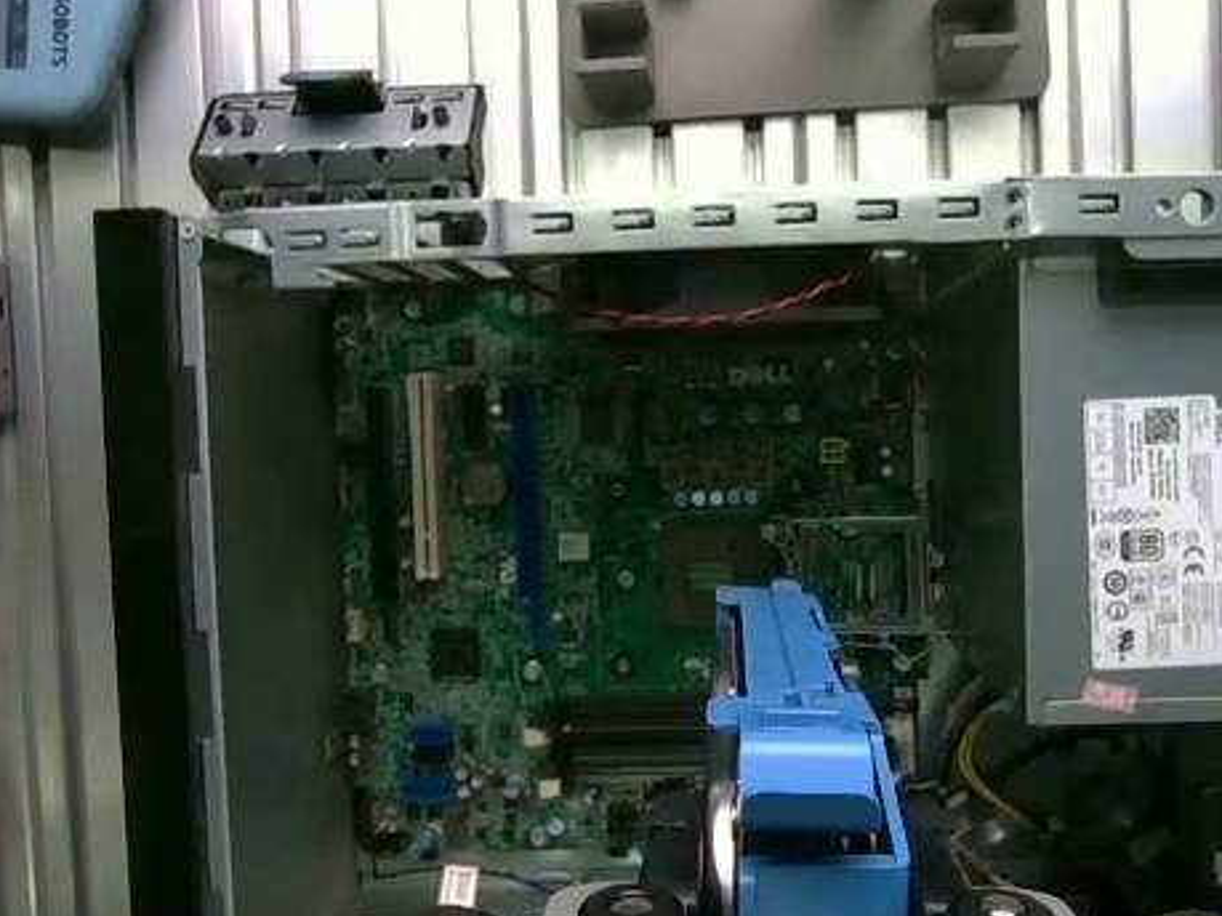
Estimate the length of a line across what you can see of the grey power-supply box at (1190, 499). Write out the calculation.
Actual size ≈ 11.8 cm
Opposite edges: (1190, 307), (1190, 720)
Apparent size = 720 - 307 = 413 px
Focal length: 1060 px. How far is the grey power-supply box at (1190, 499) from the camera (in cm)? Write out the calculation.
Depth = focal length · actual size / apparent size = 1060 · 11.8 / 413 = 30.3 cm
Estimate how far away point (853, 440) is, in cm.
43.8
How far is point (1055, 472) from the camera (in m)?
0.300
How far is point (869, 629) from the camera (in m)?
0.428
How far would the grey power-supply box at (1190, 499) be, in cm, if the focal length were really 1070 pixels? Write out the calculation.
Depth = focal length · actual size / apparent size = 1070 · 11.8 / 413 = 30.6 cm
